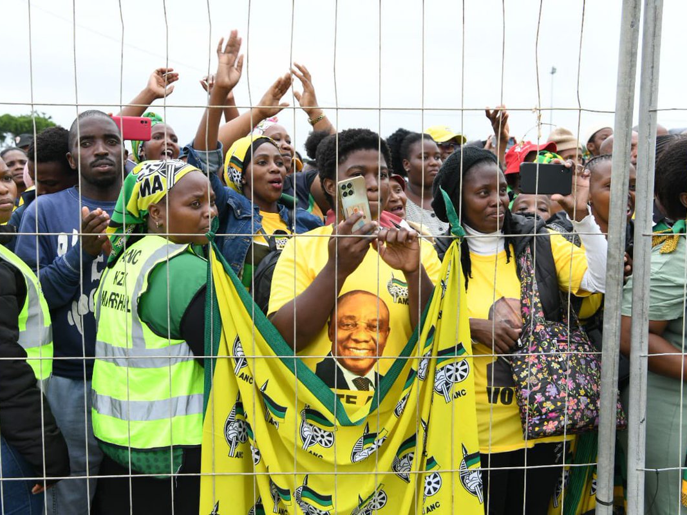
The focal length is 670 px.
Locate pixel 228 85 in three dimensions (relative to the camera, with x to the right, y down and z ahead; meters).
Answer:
(-0.57, -0.85, 3.35)

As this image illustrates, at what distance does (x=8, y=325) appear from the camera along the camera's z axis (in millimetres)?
2370

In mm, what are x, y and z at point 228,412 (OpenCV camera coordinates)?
(-402, 540, 2361)

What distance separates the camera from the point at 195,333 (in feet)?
7.81

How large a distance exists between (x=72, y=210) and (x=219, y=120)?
0.80 meters

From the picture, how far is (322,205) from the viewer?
427cm

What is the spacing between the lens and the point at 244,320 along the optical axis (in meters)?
2.34

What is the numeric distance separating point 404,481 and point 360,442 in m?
0.22

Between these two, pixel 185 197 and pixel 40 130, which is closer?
pixel 185 197

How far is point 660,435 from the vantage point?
2492 mm

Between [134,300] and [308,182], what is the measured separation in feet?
7.31

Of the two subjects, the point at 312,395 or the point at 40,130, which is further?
the point at 40,130

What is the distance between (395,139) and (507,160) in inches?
36.4

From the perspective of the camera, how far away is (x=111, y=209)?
318 centimetres

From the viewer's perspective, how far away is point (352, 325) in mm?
2357

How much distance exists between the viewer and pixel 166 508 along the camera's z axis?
2.44m

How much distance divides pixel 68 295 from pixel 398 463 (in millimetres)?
1464

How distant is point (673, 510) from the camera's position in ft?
8.04

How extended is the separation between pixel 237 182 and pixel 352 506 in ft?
6.96

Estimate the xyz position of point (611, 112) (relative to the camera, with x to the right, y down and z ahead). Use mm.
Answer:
(958, -517, 2397)
